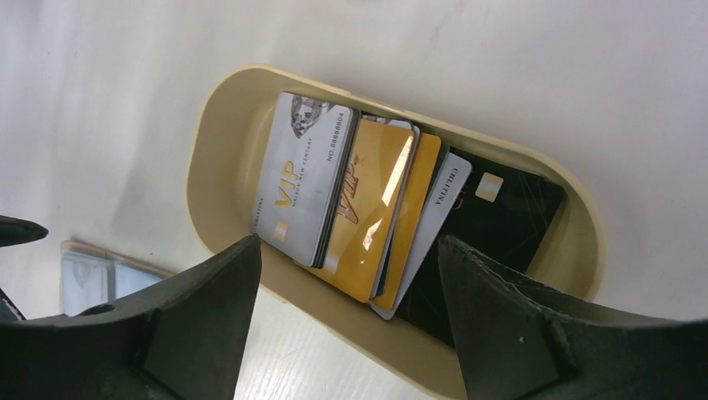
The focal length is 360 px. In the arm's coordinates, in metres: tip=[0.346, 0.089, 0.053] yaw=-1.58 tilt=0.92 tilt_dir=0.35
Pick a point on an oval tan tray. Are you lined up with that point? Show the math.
Oval tan tray: at (419, 358)
Going straight down, the gripper lands at: (370, 234)
Gap right in the image ≈ 0.027 m
Gap up in the image ≈ -0.051 m
Image right, in the arm's axes = (cos(yaw), sin(yaw)) = (cos(-1.58), sin(-1.58)) = (-0.009, -1.000)
Image up, in the arm's axes = (-sin(yaw), cos(yaw)) = (1.000, -0.009)
Move = gap right · image right + gap up · image up = 0.027 · (-0.009, -1.000) + (-0.051) · (1.000, -0.009) = (-0.051, -0.027) m
Goal = tip + move = (0.346, 0.089) + (-0.051, -0.027) = (0.295, 0.062) m
Length of the move = √((-0.051)² + (-0.027)²) = 0.058 m
Lined up (within 0.02 m)? 0.058 ≥ 0.02, so no
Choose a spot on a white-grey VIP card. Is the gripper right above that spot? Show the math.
White-grey VIP card: at (311, 128)
Going straight down, the gripper lands at: (370, 234)
Gap right in the image ≈ -0.035 m
Gap up in the image ≈ 0.053 m
Image right, in the arm's axes = (cos(yaw), sin(yaw)) = (cos(-1.58), sin(-1.58)) = (-0.009, -1.000)
Image up, in the arm's axes = (-sin(yaw), cos(yaw)) = (1.000, -0.009)
Move = gap right · image right + gap up · image up = -0.035 · (-0.009, -1.000) + 0.053 · (1.000, -0.009) = (0.053, 0.035) m
Goal = tip + move = (0.346, 0.089) + (0.053, 0.035) = (0.399, 0.124) m
Length of the move = √(0.053² + 0.035²) = 0.064 m
Lined up (within 0.02 m)? 0.064 ≥ 0.02, so no
